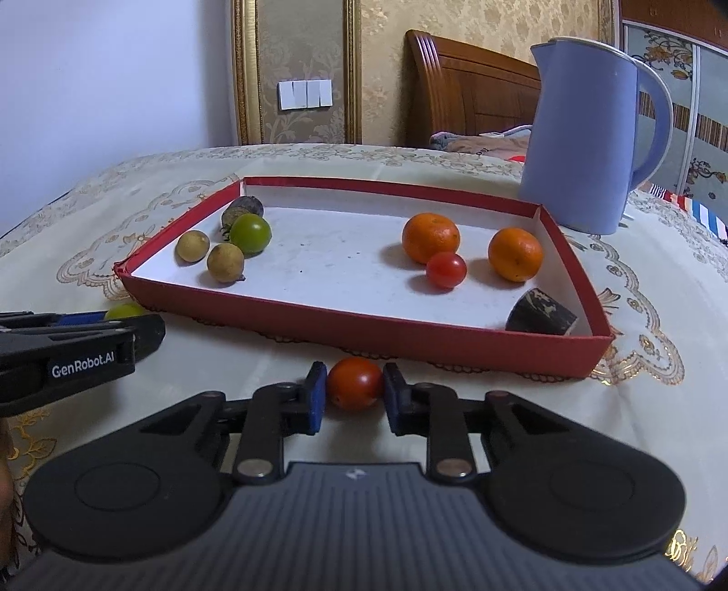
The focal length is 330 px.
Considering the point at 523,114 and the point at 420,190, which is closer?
the point at 420,190

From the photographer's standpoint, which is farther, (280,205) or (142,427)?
(280,205)

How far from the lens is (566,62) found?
265 millimetres

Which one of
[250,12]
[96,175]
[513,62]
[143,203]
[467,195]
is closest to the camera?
[467,195]

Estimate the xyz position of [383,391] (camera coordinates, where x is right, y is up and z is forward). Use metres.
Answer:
(0.012, -0.043, 0.136)

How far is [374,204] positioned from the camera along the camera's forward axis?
331 mm

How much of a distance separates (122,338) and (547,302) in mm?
216

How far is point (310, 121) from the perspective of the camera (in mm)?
976

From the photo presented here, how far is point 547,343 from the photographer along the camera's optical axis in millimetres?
150

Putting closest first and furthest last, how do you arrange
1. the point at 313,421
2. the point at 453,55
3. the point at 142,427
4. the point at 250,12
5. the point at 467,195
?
the point at 142,427
the point at 313,421
the point at 467,195
the point at 250,12
the point at 453,55

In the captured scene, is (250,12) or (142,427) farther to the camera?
(250,12)

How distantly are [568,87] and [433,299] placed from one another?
0.307m

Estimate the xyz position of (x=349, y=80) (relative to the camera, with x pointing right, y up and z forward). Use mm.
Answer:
(-16, 674, 961)

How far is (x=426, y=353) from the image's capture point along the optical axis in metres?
0.174

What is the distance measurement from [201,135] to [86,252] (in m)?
0.762

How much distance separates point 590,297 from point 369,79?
44.42 inches

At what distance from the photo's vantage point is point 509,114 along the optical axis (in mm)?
1308

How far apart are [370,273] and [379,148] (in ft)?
1.449

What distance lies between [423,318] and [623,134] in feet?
1.109

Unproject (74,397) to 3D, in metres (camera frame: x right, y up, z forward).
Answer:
(-0.171, -0.067, 0.146)

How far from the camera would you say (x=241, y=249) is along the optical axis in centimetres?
26.5

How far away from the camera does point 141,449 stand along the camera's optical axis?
0.054m

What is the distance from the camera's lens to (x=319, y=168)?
49.0 centimetres
